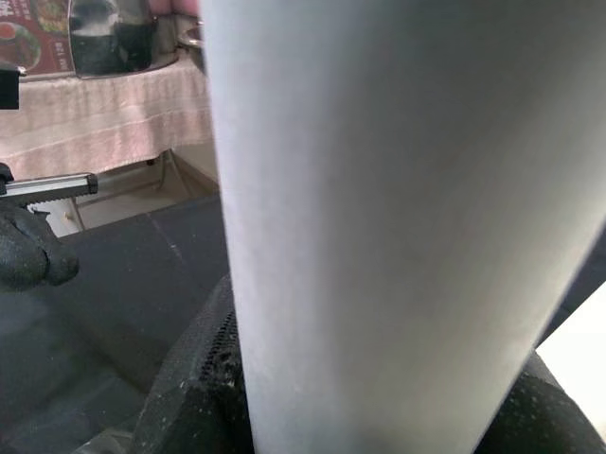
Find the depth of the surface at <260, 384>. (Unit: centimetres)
about 6.1 centimetres
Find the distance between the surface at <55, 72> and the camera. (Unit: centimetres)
about 64.7 centimetres
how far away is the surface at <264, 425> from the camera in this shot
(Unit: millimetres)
about 63 millimetres
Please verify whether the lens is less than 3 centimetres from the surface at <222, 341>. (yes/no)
no
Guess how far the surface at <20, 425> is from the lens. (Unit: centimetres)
about 22.3 centimetres
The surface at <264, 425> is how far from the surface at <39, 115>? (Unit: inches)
about 30.4 inches
